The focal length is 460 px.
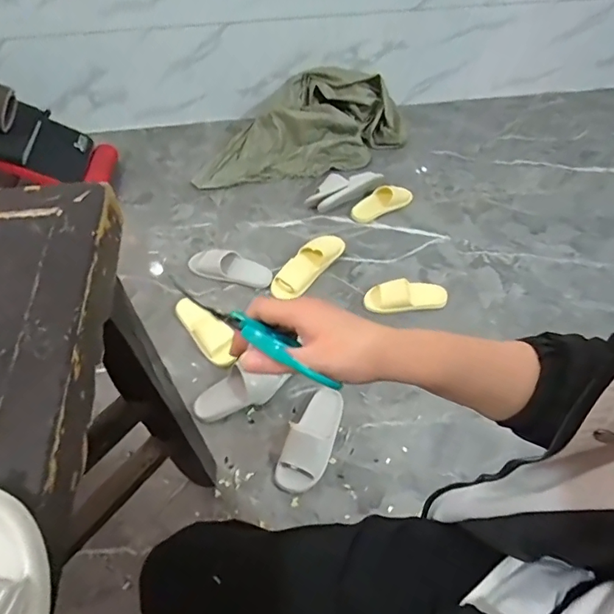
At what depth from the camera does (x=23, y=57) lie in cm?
168.1

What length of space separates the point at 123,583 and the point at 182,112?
5.839ft

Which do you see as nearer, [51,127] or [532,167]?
[51,127]

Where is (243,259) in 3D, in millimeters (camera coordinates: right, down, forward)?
(-204, -153, 1499)

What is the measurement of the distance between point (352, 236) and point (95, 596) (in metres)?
1.233

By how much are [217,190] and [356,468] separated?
1.130m

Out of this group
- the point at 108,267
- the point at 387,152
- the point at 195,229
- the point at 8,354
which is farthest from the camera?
the point at 387,152

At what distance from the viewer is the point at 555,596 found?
1.264ft

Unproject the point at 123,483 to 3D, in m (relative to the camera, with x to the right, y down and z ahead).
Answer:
(-0.322, 0.310, 0.812)

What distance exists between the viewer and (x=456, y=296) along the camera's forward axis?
58.70 inches

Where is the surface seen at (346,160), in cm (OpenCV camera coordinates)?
(15.5, -57.7, 182.2)

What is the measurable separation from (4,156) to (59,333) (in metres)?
1.491

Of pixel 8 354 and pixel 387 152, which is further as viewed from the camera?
pixel 387 152

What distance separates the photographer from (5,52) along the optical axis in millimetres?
1659

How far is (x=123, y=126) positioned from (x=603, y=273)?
1.993m

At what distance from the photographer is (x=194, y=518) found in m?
1.099

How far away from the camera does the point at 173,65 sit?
180.1 cm

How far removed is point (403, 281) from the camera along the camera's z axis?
1.428 meters

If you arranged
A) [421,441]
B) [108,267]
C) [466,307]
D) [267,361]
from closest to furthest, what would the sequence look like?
[267,361] → [108,267] → [421,441] → [466,307]

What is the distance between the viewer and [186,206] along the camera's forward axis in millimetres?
1665

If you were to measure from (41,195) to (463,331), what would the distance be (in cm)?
128.3

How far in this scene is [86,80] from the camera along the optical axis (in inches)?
70.46

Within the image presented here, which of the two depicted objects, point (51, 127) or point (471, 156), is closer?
point (51, 127)
